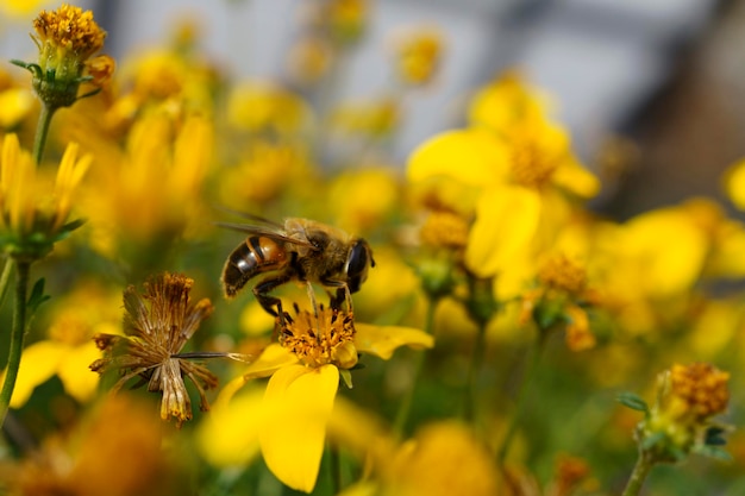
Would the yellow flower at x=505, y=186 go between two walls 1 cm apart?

no

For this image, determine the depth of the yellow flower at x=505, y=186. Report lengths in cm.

16.7

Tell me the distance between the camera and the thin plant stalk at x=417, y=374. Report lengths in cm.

14.2

